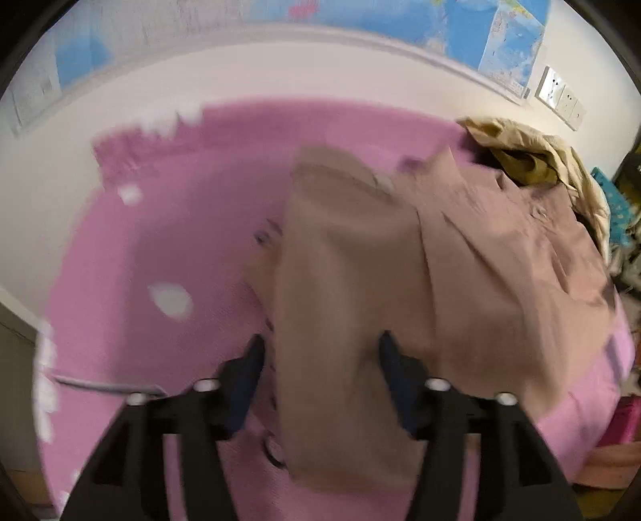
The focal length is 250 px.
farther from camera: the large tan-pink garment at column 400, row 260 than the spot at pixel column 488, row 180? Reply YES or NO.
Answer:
NO.
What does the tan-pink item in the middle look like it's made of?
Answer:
It seems to be made of soft woven fabric.
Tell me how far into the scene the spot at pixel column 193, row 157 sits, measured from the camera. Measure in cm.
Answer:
24.6
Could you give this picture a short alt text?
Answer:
Two black gripper jaws reach toward a tan-pink garment lying on a pink sheet with white spots, with a map on the wall behind.
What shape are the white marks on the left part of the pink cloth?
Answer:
Rounded, irregular spots
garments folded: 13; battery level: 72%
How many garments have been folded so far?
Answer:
13 garments have been folded so far.
